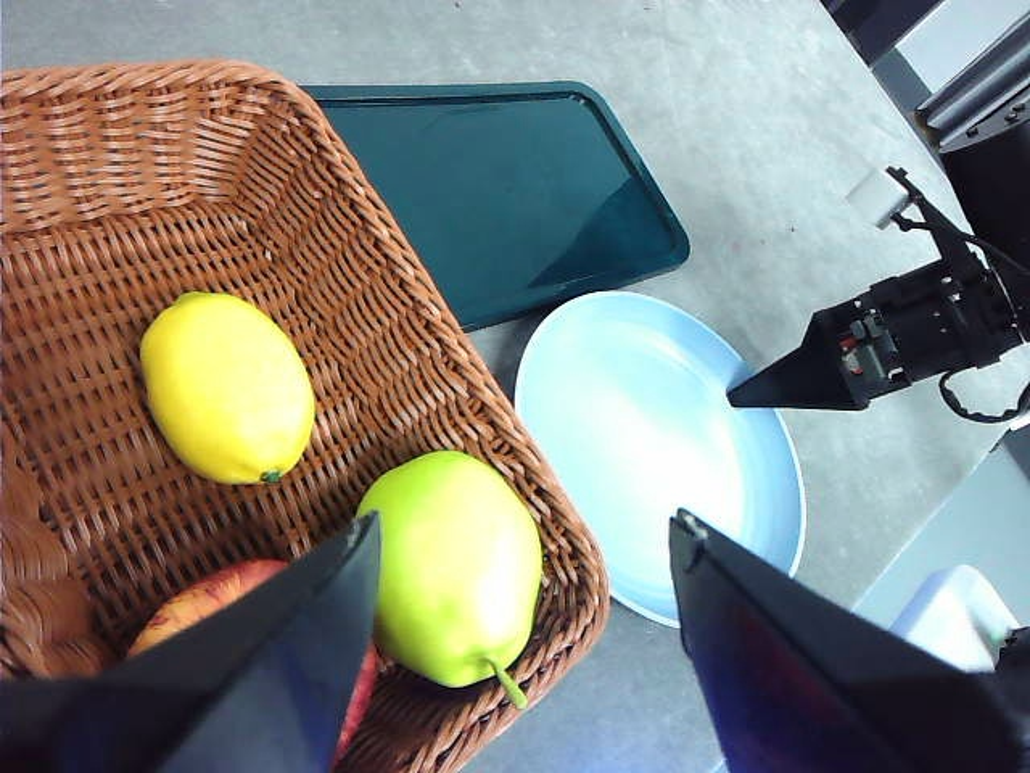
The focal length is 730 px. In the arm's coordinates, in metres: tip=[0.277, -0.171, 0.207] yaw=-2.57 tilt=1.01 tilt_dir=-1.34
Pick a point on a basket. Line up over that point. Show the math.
Basket: pixel (485, 411)
Spot straight below the gripper: (292, 705)
Error right in the picture ~ 0.051 m
Error up in the picture ~ 0.111 m
Picture right, in the arm's axes = (cos(yaw), sin(yaw)) = (cos(-2.57), sin(-2.57)) = (-0.841, -0.541)
Picture up, in the arm's axes = (-sin(yaw), cos(yaw)) = (0.541, -0.841)
Move = error right * picture right + error up * picture up = 0.051 * (-0.841, -0.541) + 0.111 * (0.541, -0.841) = (0.017, -0.121) m
New position = tip + move = (0.277, -0.171) + (0.017, -0.121) = (0.294, -0.292) m
Distance to move = sqrt(0.017**2 + (-0.121)**2) = 0.122 m
Lined up before moving (within 0.02 m)? 0.122 >= 0.02, so no
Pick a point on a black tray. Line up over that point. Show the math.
Black tray: pixel (485, 194)
Spot straight below the gripper: (292, 705)
Error right in the picture ~ 0.065 m
Error up in the picture ~ 0.292 m
Picture right, in the arm's axes = (cos(yaw), sin(yaw)) = (cos(-2.57), sin(-2.57)) = (-0.841, -0.541)
Picture up, in the arm's axes = (-sin(yaw), cos(yaw)) = (0.541, -0.841)
Move = error right * picture right + error up * picture up = 0.065 * (-0.841, -0.541) + 0.292 * (0.541, -0.841) = (0.103, -0.281) m
New position = tip + move = (0.277, -0.171) + (0.103, -0.281) = (0.380, -0.452) m
Distance to move = sqrt(0.103**2 + (-0.281)**2) = 0.299 m
Lined up before moving (within 0.02 m)? 0.299 >= 0.02, so no
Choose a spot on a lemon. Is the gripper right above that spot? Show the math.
Lemon: pixel (227, 388)
Spot straight below the gripper: (292, 705)
Error right in the picture ~ -0.050 m
Error up in the picture ~ 0.090 m
Picture right, in the arm's axes = (cos(yaw), sin(yaw)) = (cos(-2.57), sin(-2.57)) = (-0.841, -0.541)
Picture up, in the arm's axes = (-sin(yaw), cos(yaw)) = (0.541, -0.841)
Move = error right * picture right + error up * picture up = -0.050 * (-0.841, -0.541) + 0.090 * (0.541, -0.841) = (0.091, -0.049) m
New position = tip + move = (0.277, -0.171) + (0.091, -0.049) = (0.368, -0.220) m
Distance to move = sqrt(0.091**2 + (-0.049)**2) = 0.103 m
Lined up (within 0.02 m)? 0.103 >= 0.02, so no
